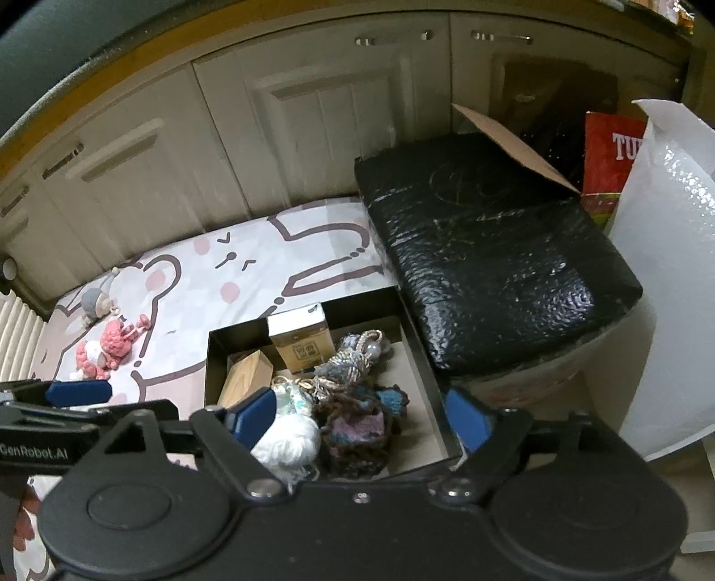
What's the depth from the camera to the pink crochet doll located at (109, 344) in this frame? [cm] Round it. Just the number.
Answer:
36
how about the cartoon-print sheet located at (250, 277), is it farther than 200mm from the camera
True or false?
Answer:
true
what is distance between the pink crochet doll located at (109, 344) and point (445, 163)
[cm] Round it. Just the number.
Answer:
52
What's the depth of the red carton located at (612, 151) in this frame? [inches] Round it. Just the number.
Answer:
12
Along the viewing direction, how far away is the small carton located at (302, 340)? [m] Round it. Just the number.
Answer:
0.31
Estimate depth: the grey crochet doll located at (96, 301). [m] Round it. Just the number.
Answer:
0.43
